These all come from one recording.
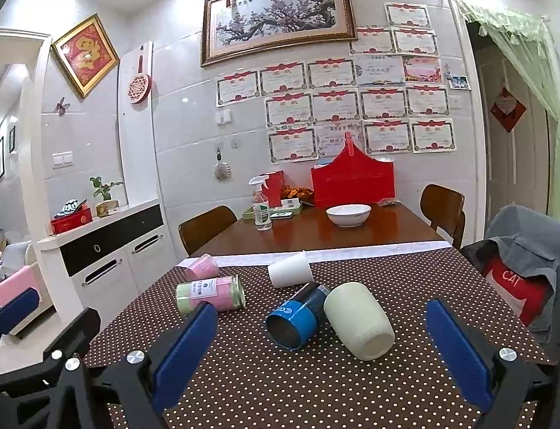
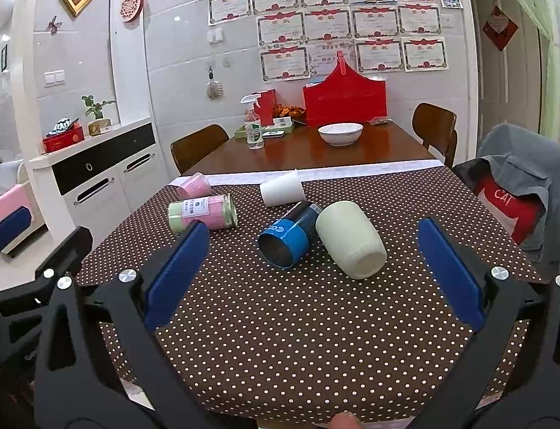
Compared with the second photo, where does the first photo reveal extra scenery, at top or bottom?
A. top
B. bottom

A

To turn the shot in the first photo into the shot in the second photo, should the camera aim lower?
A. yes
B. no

A

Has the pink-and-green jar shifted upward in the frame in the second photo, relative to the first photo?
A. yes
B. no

A

